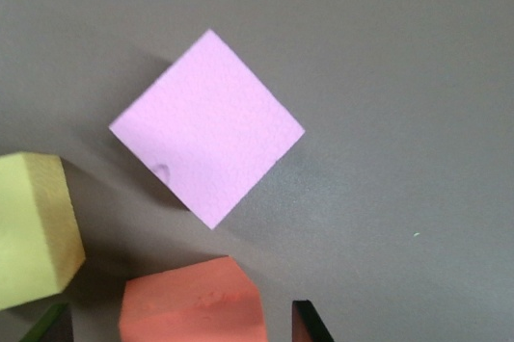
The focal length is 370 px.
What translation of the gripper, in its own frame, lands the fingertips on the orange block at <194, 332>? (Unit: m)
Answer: 0.005m right, 0.010m down, 0.004m back.
